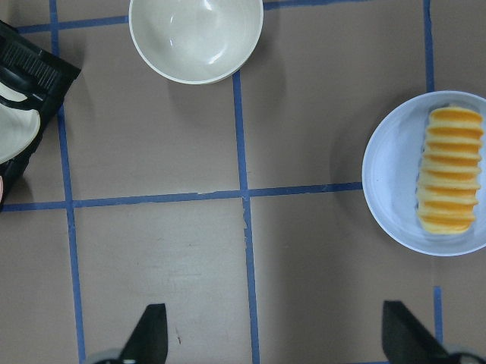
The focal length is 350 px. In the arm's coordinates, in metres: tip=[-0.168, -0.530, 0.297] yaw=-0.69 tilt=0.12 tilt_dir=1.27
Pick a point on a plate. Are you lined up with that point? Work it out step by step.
Plate: at (393, 149)
Where the gripper would land: (267, 226)
Offset right in the image ≈ 0.163 m
Offset up in the image ≈ 0.095 m
Image right, in the arm's axes = (cos(yaw), sin(yaw)) = (cos(-0.69), sin(-0.69)) = (0.771, -0.637)
Image up, in the arm's axes = (-sin(yaw), cos(yaw)) = (0.637, 0.771)
Move = offset right × image right + offset up × image up = 0.163 × (0.771, -0.637) + 0.095 × (0.637, 0.771) = (0.186, -0.031) m
New position = tip + move = (-0.168, -0.530) + (0.186, -0.031) = (0.018, -0.561) m
Distance to move = √(0.186² + (-0.031)²) = 0.189 m
Lined up (within 0.02 m)? 0.189 ≥ 0.02, so no
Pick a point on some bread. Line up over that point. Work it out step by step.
Bread: at (448, 185)
Where the gripper would land: (267, 226)
Offset right in the image ≈ 0.208 m
Offset up in the image ≈ 0.050 m
Image right, in the arm's axes = (cos(yaw), sin(yaw)) = (cos(-0.69), sin(-0.69)) = (0.771, -0.637)
Image up, in the arm's axes = (-sin(yaw), cos(yaw)) = (0.637, 0.771)
Move = offset right × image right + offset up × image up = 0.208 × (0.771, -0.637) + 0.050 × (0.637, 0.771) = (0.192, -0.094) m
New position = tip + move = (-0.168, -0.530) + (0.192, -0.094) = (0.024, -0.624) m
Distance to move = √(0.192² + (-0.094)²) = 0.214 m
Lined up before moving (within 0.02 m)? 0.214 ≥ 0.02, so no
